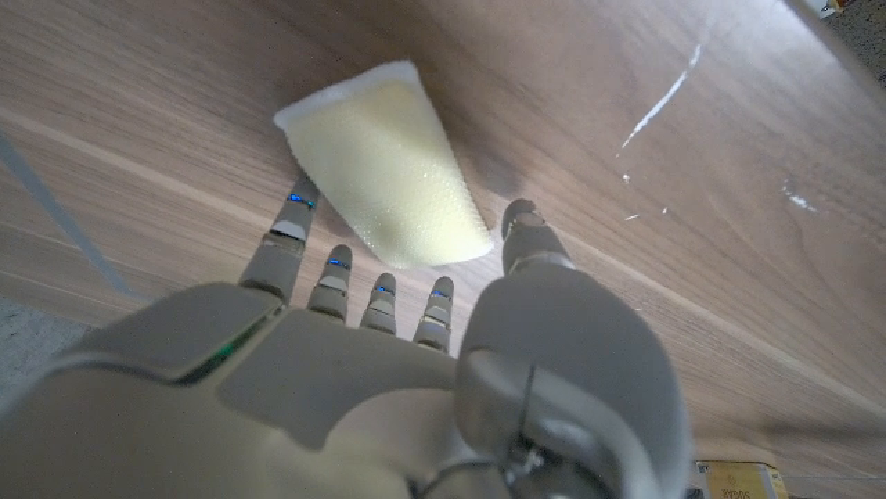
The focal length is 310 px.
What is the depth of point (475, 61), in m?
0.114
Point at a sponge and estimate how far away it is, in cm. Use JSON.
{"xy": [395, 165], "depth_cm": 14.1}
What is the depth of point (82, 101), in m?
0.160
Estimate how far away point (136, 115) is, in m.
0.161
